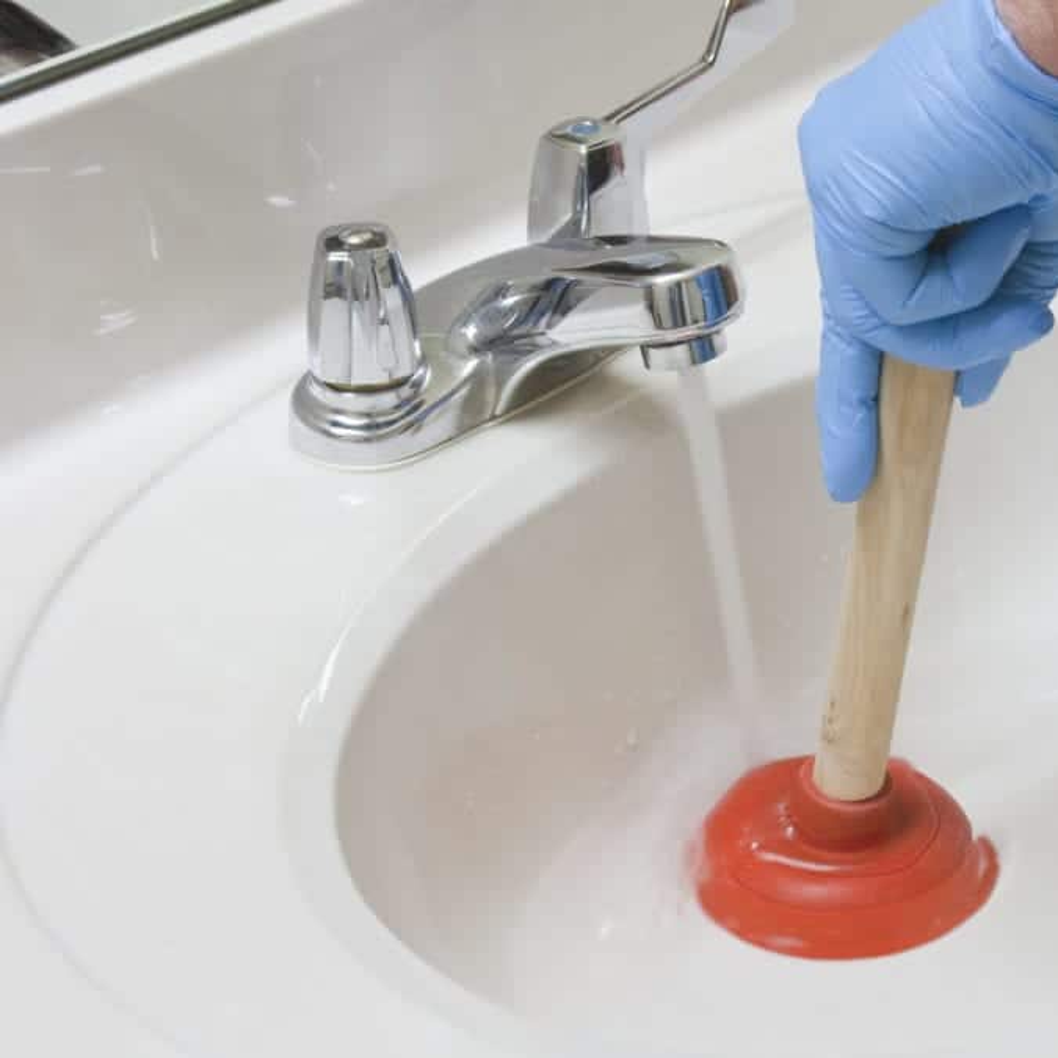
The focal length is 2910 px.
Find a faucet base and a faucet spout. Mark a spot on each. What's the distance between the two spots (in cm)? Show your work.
Faucet base: at (423, 405), depth: about 94.3 cm
Faucet spout: at (590, 300), depth: about 91.0 cm
Difference in the image plane: about 6.5 cm
Depth difference = 94.3 - 91.0 = 3.3 cm
Straight-line distance = sqrt(difference in the image plane^2 + depth difference^2) = sqrt(6.5^2 + 3.3^2) = 7.3 cm
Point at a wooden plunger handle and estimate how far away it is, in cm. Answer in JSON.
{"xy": [884, 580], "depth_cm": 89.6}
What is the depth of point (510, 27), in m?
1.033
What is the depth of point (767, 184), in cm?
111.2
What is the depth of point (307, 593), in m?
0.890
